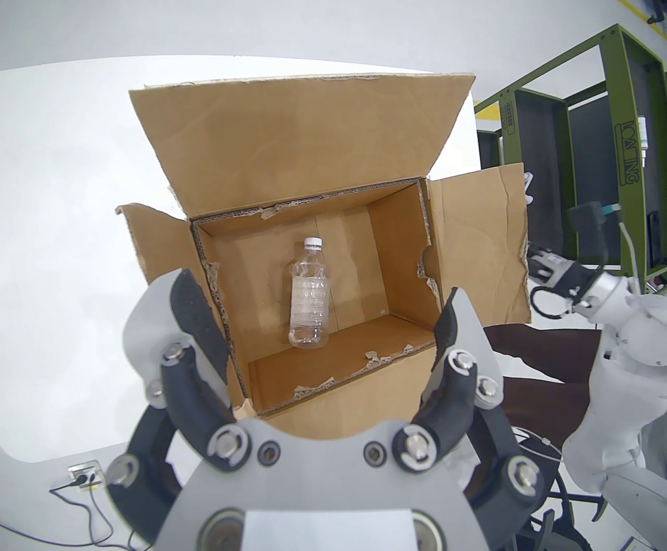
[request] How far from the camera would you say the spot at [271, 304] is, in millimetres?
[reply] 437
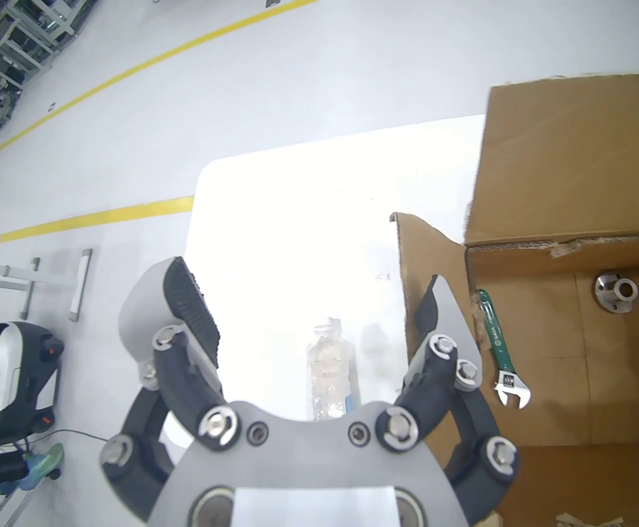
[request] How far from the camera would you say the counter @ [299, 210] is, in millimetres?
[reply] 456
